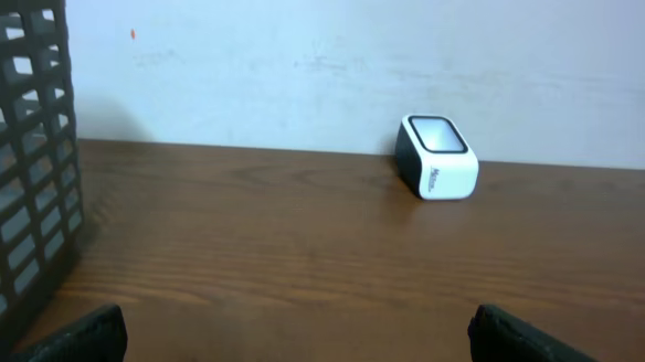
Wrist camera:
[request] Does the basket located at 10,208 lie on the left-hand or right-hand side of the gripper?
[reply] Left.
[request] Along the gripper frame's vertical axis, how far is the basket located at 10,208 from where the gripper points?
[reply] Down: 3.1 cm.
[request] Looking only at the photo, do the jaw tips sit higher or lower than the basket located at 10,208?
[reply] Lower.
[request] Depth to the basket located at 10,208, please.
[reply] 22.4 cm.
